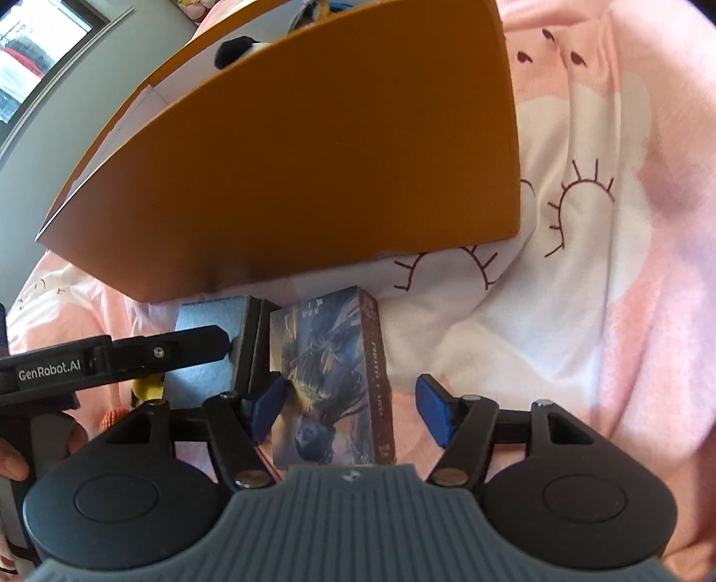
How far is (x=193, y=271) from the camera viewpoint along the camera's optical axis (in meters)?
0.187

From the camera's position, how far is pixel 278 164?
0.110 meters

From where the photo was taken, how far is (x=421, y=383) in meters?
0.125

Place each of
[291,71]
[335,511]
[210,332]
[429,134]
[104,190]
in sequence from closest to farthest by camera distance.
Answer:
[335,511] < [291,71] < [429,134] < [104,190] < [210,332]

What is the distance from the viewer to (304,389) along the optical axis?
0.154 m

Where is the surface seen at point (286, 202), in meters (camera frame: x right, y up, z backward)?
(-0.027, 0.040, -0.129)

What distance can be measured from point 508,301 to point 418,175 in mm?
76

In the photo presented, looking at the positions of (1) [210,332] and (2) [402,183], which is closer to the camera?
(2) [402,183]

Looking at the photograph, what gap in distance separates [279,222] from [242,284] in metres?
0.073

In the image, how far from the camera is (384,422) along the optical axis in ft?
0.465

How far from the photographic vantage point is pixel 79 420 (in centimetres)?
21.6

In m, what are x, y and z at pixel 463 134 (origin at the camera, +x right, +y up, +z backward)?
(0.035, 0.053, -0.094)

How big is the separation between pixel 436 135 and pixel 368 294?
0.089 m

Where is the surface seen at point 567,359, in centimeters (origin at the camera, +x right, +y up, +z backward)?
(9.4, -2.6, -12.4)

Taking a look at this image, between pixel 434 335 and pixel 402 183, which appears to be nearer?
pixel 402 183

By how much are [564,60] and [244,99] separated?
0.618 feet

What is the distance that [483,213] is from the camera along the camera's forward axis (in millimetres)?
130

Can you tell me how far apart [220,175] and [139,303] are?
0.681ft

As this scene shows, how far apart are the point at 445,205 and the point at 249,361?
0.401 feet

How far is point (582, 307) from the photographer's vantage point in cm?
12.2

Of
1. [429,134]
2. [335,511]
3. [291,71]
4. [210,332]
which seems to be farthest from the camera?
[210,332]

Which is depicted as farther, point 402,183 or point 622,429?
point 402,183

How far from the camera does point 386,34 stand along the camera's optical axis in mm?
65
